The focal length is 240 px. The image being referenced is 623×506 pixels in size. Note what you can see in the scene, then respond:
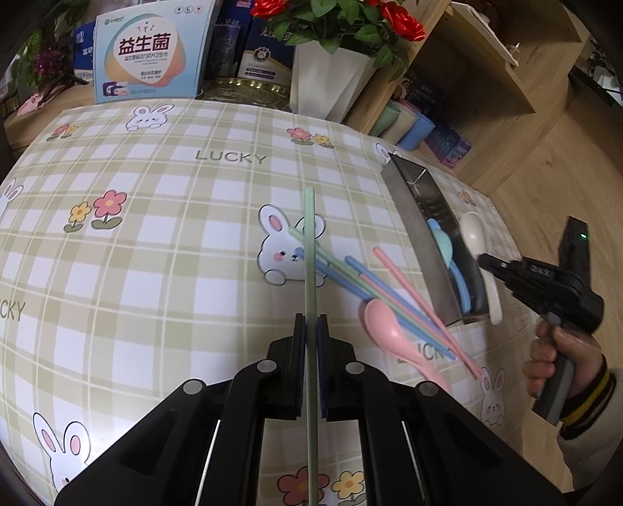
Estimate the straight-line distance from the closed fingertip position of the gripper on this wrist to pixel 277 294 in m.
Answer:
0.080

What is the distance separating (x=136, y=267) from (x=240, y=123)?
0.277 meters

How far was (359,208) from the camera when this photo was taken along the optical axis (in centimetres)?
30.7

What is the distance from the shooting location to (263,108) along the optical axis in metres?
0.374

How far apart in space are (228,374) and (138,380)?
7.2cm

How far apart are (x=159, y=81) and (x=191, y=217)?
0.400m

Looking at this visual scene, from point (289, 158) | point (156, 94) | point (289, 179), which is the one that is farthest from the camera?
point (156, 94)

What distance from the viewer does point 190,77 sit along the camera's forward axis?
342 millimetres

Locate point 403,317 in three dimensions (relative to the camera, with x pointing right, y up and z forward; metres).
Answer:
(0.099, -0.062, 0.235)

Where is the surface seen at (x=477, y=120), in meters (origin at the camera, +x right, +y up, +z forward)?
(0.538, 0.442, 0.528)

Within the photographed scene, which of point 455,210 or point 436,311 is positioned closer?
point 436,311

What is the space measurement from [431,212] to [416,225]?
108 mm

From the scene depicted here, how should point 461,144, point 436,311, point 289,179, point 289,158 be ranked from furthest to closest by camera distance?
point 461,144 > point 289,158 > point 289,179 > point 436,311

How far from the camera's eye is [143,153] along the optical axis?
0.232 meters

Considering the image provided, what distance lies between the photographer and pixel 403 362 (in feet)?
0.688

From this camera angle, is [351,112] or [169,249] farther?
[351,112]

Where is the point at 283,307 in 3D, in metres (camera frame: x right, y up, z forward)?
(-0.022, -0.041, 0.200)

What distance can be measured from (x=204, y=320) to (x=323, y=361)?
0.403ft

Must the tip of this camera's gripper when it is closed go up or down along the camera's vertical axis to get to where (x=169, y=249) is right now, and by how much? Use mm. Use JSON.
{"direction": "up", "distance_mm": 43}

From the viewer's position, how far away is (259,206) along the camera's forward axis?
249mm

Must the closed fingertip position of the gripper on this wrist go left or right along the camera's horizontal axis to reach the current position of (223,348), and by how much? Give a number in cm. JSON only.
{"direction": "left", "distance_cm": 6.5}

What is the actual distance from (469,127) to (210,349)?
0.878 meters

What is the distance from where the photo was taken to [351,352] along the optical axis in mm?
92

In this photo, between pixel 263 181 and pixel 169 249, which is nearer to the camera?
pixel 169 249

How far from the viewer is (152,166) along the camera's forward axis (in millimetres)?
227

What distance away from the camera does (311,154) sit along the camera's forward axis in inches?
13.34

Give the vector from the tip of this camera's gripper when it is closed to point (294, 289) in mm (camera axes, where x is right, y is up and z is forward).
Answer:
(-13, 7, 83)
